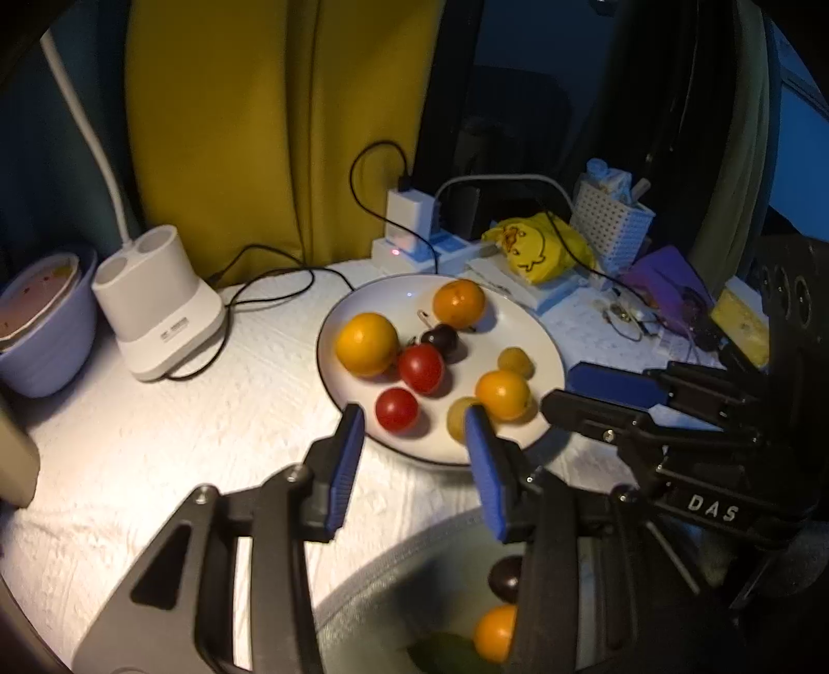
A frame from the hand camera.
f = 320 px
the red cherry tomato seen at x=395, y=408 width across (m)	0.025
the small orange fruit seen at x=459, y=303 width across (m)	0.042
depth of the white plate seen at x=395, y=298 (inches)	10.4
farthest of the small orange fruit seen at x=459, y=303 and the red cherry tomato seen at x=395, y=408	small orange fruit
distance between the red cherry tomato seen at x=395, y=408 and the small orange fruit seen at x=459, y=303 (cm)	10.5
